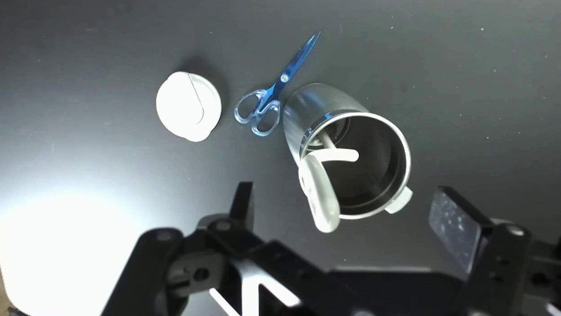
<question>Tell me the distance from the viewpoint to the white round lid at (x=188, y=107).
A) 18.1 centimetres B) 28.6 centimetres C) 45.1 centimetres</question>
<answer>C</answer>
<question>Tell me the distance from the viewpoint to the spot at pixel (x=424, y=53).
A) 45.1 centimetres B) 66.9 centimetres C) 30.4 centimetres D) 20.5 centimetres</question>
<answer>A</answer>
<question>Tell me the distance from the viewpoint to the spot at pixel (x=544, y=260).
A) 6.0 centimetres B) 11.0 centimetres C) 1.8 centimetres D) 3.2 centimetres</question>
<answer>B</answer>
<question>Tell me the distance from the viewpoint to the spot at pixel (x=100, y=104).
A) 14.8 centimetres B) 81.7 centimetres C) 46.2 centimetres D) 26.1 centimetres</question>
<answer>C</answer>
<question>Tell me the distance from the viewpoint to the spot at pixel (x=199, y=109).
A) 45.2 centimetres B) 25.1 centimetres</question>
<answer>A</answer>
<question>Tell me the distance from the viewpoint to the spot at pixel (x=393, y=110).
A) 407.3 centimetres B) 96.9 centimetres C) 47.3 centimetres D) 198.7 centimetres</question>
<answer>C</answer>
